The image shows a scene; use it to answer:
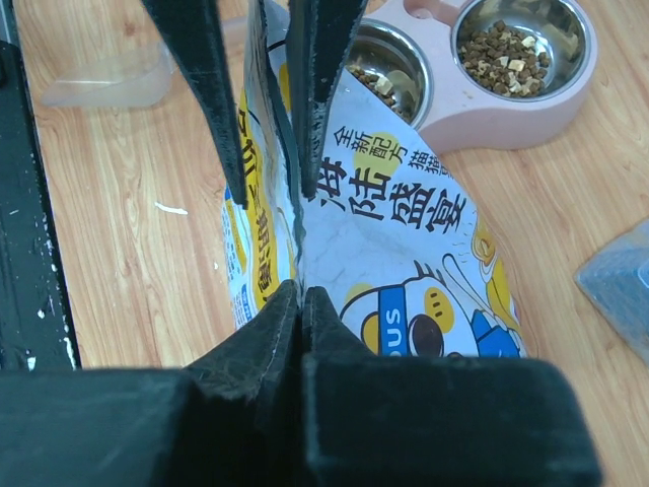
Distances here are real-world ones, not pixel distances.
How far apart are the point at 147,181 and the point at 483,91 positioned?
32.0 centimetres

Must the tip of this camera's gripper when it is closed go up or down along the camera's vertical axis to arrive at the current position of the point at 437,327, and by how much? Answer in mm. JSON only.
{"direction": "down", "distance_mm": 23}

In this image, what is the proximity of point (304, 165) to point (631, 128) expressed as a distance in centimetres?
42.1

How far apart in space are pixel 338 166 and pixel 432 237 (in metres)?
0.077

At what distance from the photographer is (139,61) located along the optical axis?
447mm

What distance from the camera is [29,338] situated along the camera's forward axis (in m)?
0.388

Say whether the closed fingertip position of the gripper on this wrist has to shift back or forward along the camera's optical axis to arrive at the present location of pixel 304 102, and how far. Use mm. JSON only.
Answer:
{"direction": "back", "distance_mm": 23}

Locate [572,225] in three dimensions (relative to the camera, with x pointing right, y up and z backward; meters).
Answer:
(0.229, 0.016, -0.400)

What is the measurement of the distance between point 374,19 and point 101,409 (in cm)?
42.4

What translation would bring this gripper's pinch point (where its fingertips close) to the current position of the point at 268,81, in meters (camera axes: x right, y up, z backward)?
(-0.014, 0.078, -0.014)

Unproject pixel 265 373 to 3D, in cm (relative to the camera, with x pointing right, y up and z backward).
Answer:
(-1.0, -2.3, -7.6)

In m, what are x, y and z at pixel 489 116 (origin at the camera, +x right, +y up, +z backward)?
(0.144, 0.111, -0.378)

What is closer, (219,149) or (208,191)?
(219,149)

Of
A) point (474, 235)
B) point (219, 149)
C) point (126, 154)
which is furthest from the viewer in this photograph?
point (126, 154)

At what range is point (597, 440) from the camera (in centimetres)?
35.9

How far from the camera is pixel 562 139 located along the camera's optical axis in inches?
16.51

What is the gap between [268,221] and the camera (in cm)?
17.9

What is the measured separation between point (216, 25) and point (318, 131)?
0.135ft

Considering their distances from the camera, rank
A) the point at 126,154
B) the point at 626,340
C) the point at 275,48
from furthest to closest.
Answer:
the point at 126,154 → the point at 626,340 → the point at 275,48

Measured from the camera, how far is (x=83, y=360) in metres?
0.383

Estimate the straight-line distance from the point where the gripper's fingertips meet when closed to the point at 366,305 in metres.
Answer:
0.045

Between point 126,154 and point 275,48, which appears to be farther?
point 126,154

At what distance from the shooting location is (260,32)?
16.1 cm

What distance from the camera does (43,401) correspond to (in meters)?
0.032

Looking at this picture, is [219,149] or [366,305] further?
[366,305]

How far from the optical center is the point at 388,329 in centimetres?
19.0

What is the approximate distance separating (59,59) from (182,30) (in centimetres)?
45.1
